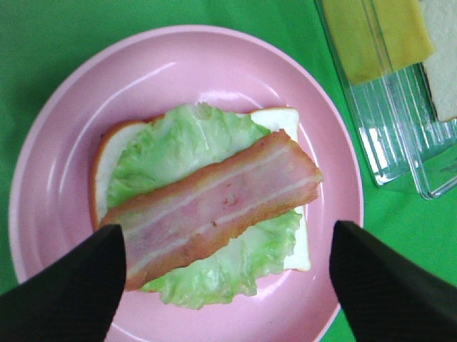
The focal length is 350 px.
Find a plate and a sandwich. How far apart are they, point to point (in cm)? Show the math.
Plate: at (159, 69), depth ≈ 20.4 cm
Sandwich: at (205, 185), depth ≈ 19.5 cm
Gap across the image ≈ 7.2 cm
Depth gap = 20.4 − 19.5 = 0.9 cm
Total distance = √(gap across the image² + depth gap²) = √(7.2² + 0.9²) = 7.3 cm
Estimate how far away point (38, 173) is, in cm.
16.9
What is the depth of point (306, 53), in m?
0.27
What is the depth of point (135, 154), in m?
0.18
